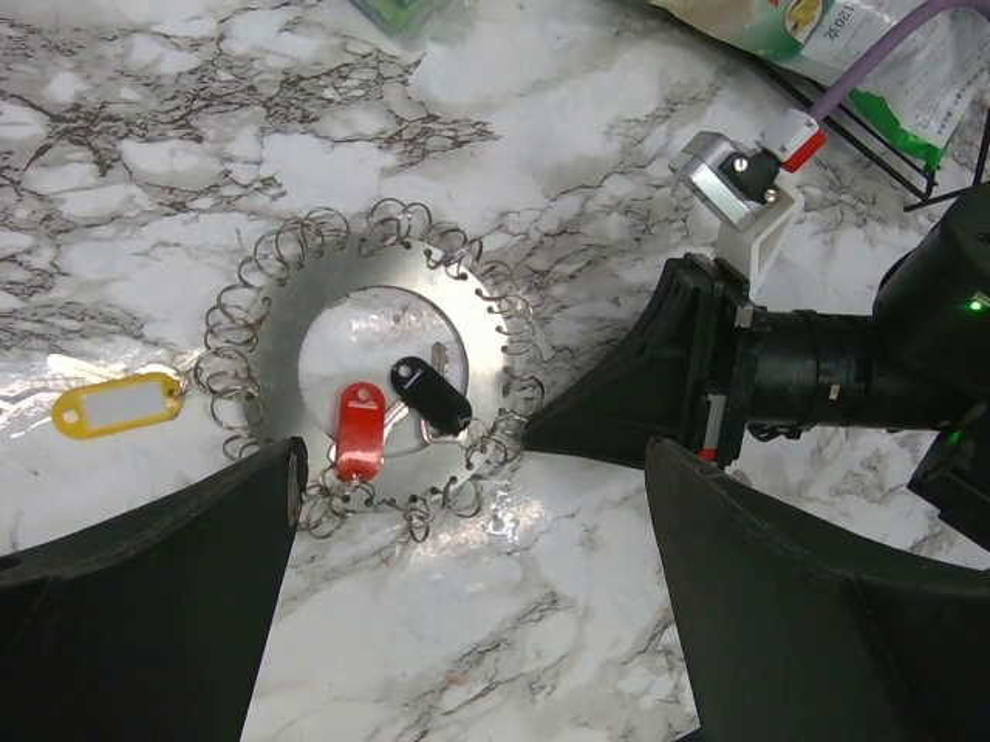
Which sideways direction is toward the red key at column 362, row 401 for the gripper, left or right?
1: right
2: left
2
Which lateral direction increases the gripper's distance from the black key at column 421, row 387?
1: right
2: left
1
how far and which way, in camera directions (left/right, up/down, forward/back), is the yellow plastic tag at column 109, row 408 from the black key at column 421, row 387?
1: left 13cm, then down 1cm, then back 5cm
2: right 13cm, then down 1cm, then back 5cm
1
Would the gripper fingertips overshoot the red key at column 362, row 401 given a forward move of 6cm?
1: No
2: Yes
1
